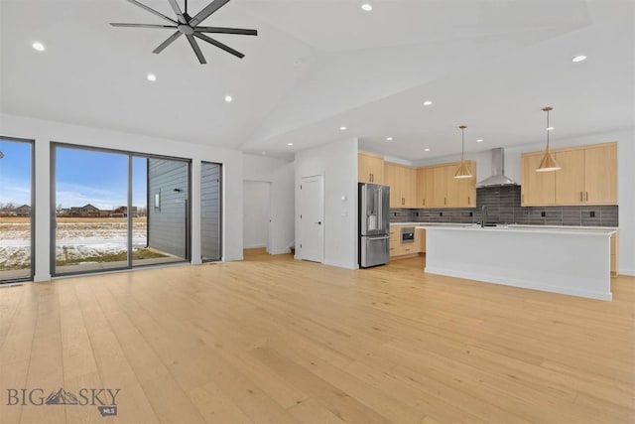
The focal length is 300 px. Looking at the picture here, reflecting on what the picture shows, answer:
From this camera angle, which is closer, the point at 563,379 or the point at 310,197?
the point at 563,379

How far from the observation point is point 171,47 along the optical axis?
4.27 meters

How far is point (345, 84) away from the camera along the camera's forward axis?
461 centimetres

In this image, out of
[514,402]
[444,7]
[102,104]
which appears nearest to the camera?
[514,402]

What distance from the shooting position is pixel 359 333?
283cm

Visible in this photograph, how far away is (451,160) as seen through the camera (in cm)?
823

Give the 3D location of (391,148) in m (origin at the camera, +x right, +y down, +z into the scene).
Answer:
(1.83, -1.57, 7.38)

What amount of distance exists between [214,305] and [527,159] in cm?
692

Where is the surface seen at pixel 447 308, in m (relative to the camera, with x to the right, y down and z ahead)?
(1.56, 1.15, 3.57)

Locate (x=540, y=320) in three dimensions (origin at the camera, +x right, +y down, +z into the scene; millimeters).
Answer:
(2372, 1152, 3176)

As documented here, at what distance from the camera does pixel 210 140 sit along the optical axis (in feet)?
22.2

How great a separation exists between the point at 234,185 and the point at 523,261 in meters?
6.07

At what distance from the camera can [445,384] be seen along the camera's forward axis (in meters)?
1.98

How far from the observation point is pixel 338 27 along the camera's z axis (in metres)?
3.55

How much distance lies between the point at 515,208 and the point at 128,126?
28.0 ft

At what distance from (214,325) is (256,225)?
6.77m

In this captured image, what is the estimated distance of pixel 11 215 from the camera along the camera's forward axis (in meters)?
4.92

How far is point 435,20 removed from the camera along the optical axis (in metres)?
3.06

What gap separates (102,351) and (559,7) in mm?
4728

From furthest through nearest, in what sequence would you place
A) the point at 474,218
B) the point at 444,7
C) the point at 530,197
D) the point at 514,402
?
the point at 474,218 > the point at 530,197 > the point at 444,7 > the point at 514,402

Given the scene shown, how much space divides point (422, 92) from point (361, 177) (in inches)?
110

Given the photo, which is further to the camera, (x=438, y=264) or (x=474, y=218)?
(x=474, y=218)

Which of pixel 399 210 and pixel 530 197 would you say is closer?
pixel 530 197
